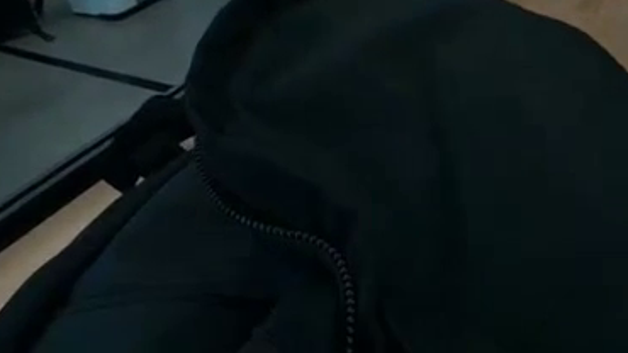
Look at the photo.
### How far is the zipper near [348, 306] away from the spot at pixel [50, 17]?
4.23 m

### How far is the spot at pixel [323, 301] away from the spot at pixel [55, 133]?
2.65 m

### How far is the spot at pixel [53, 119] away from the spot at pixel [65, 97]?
0.22 m

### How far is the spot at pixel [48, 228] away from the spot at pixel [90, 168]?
0.06 m

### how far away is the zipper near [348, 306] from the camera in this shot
0.08 m

